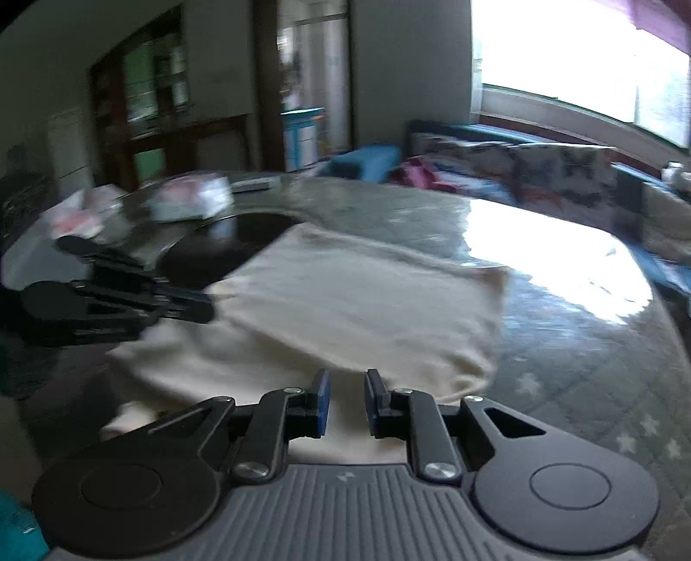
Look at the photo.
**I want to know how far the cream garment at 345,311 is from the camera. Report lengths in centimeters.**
29.5 cm.

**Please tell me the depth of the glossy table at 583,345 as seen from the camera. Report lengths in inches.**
9.8 in.

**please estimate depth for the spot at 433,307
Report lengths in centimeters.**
29.5 cm.

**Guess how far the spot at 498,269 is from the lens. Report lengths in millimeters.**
333 mm.

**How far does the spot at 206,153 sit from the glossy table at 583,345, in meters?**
2.788 m.

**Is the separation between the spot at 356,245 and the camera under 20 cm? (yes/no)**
No.

